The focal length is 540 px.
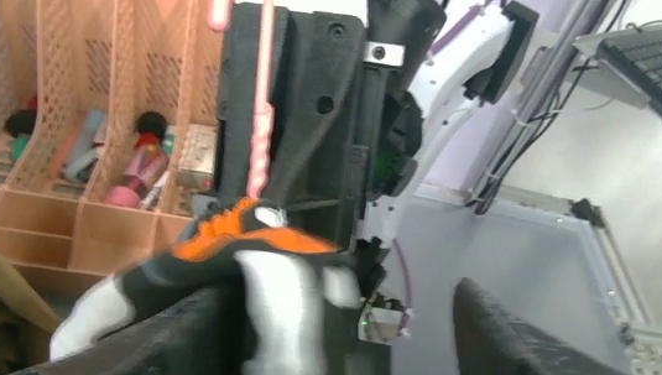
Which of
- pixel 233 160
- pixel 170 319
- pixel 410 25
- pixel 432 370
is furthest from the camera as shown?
pixel 432 370

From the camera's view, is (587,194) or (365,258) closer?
(365,258)

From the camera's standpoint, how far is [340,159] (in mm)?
228

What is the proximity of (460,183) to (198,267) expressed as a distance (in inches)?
33.25

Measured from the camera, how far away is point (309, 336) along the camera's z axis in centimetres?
11.1

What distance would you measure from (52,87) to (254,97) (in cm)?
60.4

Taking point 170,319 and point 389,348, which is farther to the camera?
point 389,348

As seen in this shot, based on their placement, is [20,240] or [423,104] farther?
[20,240]

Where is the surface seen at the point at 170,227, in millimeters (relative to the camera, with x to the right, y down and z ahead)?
(-186, 47, 635)

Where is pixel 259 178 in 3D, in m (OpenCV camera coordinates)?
(-0.024, -0.003, 0.186)

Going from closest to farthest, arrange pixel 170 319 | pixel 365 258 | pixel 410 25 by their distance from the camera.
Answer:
pixel 170 319 → pixel 410 25 → pixel 365 258

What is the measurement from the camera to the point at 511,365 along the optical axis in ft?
0.284

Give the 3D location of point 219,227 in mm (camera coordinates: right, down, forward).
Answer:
(-33, 12, 162)

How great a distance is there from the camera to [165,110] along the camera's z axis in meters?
0.830

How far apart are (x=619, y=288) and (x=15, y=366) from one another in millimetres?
852

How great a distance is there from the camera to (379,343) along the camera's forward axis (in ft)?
2.180

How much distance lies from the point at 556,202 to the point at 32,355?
2.857 feet

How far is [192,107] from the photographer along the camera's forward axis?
82.1 centimetres

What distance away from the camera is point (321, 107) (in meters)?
0.214

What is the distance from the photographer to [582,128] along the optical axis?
41.86 inches

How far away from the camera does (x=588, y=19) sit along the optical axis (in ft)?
2.248

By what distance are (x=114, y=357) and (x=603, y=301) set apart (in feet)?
2.942

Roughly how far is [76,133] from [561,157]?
0.907 m
